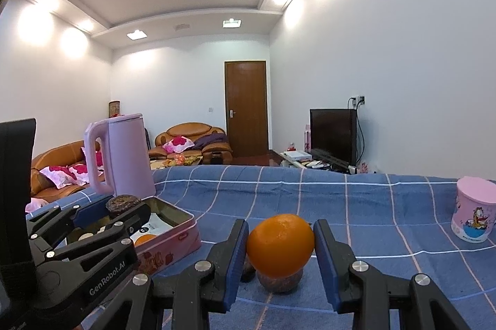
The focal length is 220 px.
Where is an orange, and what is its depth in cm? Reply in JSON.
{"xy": [281, 243], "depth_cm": 10.4}
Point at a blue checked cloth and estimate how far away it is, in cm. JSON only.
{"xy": [394, 221], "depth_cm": 33.6}
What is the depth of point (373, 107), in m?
1.480
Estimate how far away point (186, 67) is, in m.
3.756
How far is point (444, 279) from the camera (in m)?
0.177
